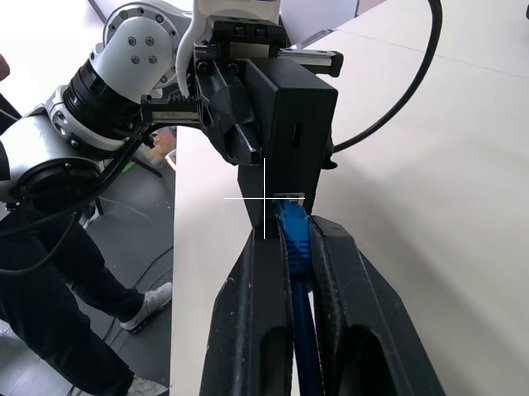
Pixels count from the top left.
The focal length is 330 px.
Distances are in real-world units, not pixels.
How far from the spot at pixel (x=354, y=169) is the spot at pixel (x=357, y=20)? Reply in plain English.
Just about 49.9 centimetres.
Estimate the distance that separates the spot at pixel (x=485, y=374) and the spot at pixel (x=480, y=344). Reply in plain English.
About 1.4 centimetres, straight-line.
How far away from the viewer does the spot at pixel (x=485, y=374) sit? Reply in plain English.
I'd estimate 14.9 centimetres.
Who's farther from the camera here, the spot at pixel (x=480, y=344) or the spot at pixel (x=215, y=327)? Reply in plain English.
The spot at pixel (x=480, y=344) is more distant.
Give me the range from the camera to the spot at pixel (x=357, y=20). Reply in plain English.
The camera is 65.1 centimetres from the spot at pixel (x=357, y=20).
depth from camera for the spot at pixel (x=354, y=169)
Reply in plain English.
I'd estimate 29.6 centimetres.
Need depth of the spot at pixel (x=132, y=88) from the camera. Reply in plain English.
The depth is 22.5 centimetres.
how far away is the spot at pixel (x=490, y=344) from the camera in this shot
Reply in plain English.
About 15.7 centimetres from the camera.
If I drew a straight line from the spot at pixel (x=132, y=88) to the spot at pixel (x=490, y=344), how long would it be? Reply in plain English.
~25.9 centimetres
